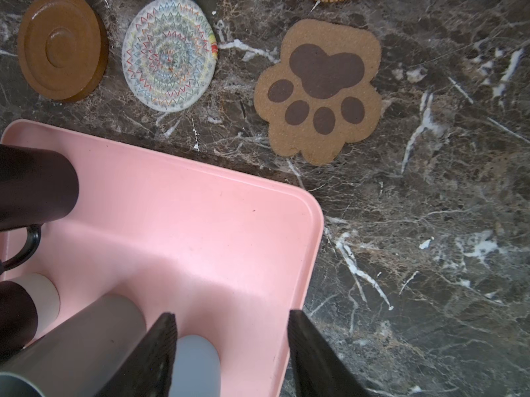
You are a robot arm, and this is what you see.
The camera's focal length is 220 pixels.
<question>Give me the depth of the brown paw-shaped coaster at (317, 101). Use mm. Roughly is fine. Number only.</question>
<answer>213</answer>
<question>Can you tell how far the brown saucer-like disc at (64, 48) is from the camera, in mm? Roughly is fine. Number only.</question>
<answer>252</answer>
<question>Give your best guess for how wide the brown paw-shaped coaster at (317, 101) is. Use mm. Roughly is fine. Number only.</question>
<answer>116</answer>
<question>depth of the pink rectangular tray
Use mm. Roughly is fine. Number only.</question>
<answer>249</answer>
